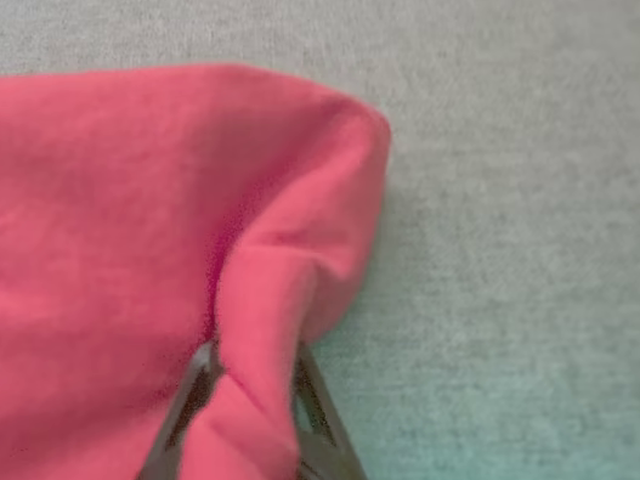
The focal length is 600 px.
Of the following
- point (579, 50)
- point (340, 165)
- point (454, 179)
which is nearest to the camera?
point (340, 165)

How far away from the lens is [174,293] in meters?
0.10

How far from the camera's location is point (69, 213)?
9.8 cm

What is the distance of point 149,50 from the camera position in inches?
7.14

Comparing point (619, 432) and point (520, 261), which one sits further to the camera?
point (520, 261)

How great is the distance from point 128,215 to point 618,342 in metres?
0.09

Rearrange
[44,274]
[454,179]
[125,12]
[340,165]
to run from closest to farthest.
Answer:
[44,274] < [340,165] < [454,179] < [125,12]

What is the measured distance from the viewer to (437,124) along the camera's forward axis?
153mm

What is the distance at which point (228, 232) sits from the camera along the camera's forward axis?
106 mm

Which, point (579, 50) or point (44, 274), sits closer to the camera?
point (44, 274)

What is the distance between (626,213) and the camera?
0.13 meters

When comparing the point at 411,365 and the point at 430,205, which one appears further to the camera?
the point at 430,205

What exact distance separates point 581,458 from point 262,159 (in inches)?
2.85

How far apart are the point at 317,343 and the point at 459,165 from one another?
0.190ft

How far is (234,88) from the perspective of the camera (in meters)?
0.11

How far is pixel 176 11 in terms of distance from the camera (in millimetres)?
202

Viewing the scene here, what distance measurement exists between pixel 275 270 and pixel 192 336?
18mm

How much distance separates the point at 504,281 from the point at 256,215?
1.95 inches

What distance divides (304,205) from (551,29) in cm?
11.6

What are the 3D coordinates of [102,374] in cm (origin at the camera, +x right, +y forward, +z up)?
(-3.4, 8.8, -2.1)

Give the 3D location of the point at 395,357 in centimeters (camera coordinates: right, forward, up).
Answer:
(1.3, 10.7, -2.1)

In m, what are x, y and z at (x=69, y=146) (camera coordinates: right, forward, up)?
(-0.043, 0.100, 0.016)

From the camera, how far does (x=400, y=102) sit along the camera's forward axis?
16.0 centimetres
